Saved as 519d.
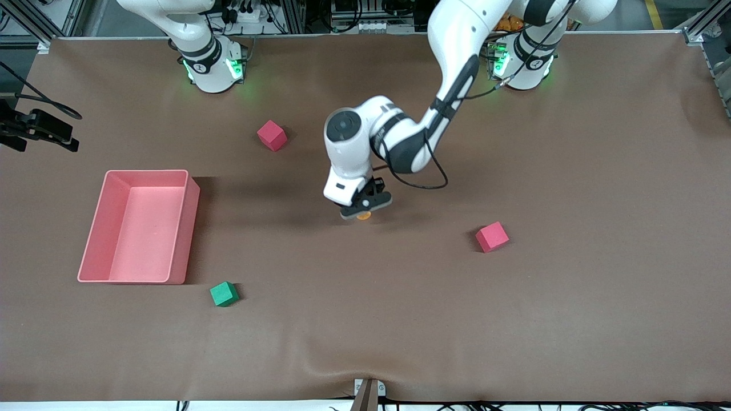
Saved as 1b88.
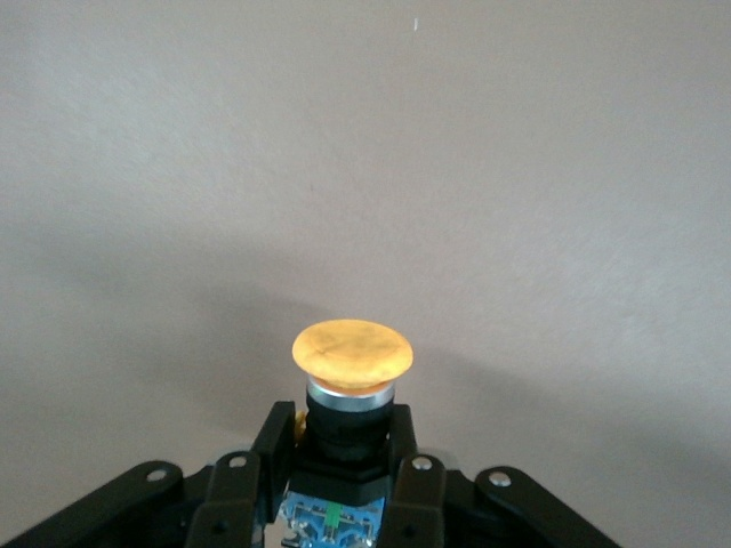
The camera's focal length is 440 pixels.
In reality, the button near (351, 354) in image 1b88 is 3.8 cm wide.
